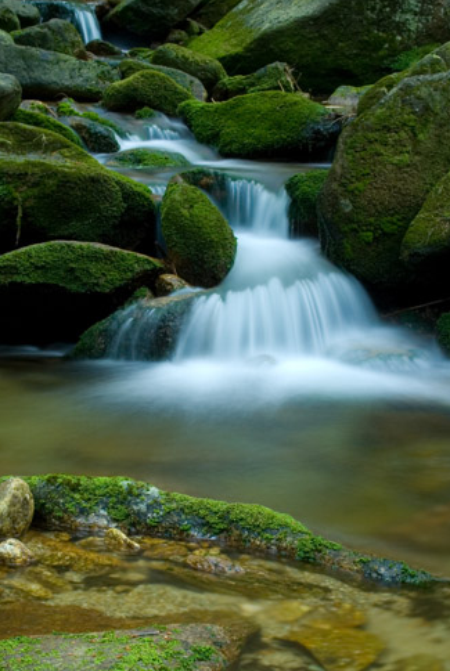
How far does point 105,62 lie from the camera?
17622 millimetres

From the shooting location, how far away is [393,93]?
31.7ft

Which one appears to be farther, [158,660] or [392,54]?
[392,54]

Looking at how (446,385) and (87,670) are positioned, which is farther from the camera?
(446,385)

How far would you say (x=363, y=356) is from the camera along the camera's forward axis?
30.3ft

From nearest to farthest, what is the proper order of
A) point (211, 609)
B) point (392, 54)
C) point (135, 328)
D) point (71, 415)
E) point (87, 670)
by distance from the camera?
point (87, 670), point (211, 609), point (71, 415), point (135, 328), point (392, 54)

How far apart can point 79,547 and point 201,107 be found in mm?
11104

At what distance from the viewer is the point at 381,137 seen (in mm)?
9416

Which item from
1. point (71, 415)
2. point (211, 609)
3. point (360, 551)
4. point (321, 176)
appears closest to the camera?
point (211, 609)

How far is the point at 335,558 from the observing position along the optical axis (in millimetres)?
4407

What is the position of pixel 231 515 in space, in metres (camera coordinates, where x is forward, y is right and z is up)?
(4.76, 0.04, -0.98)

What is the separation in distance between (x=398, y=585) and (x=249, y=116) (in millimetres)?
10710

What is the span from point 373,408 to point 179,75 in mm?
9868

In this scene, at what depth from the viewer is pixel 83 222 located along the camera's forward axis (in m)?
10.1

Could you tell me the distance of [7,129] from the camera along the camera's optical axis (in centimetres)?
1099

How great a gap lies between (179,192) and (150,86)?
5266 millimetres

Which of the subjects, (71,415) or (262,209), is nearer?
(71,415)

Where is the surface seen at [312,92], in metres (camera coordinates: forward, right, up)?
(16.50, 1.57, 4.39)

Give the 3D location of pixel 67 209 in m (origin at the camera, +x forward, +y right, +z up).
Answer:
(10.05, -1.78, 1.41)

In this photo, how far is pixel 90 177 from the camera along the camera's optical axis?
10080 millimetres

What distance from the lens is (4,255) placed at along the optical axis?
9092 millimetres

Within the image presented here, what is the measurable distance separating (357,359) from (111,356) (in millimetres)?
2611

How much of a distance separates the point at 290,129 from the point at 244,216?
2.23 metres
